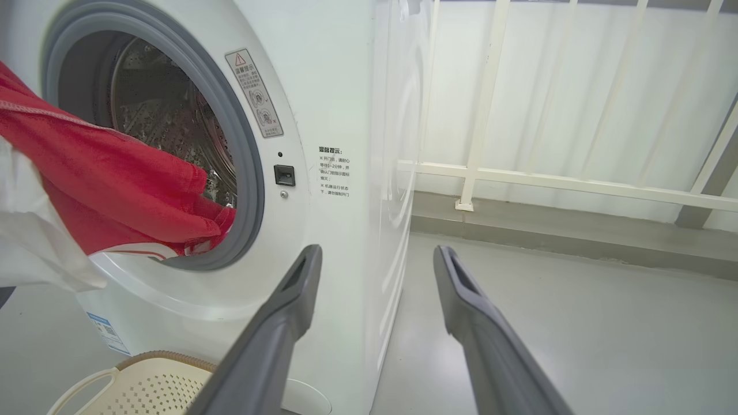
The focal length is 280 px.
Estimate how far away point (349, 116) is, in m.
0.242
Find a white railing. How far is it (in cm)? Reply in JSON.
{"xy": [470, 172], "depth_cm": 117.2}
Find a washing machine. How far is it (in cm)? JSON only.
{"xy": [270, 88], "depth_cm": 26.7}
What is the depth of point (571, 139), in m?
1.085
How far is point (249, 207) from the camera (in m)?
0.340
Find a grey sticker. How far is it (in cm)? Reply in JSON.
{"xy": [239, 58], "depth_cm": 26.3}
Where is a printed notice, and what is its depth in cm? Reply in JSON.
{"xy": [334, 163], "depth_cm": 26.5}
